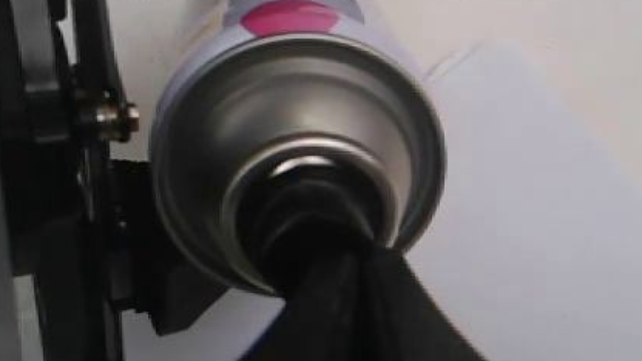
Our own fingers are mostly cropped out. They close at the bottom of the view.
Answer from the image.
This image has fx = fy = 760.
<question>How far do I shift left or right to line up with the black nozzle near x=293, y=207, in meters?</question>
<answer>left by 0.011 meters</answer>
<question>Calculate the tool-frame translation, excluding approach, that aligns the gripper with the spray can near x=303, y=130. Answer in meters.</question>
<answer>left by 0.010 meters / up by 0.024 meters</answer>
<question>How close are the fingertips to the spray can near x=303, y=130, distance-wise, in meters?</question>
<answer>0.042 meters</answer>
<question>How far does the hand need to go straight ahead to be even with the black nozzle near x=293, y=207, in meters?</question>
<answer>0.021 meters</answer>
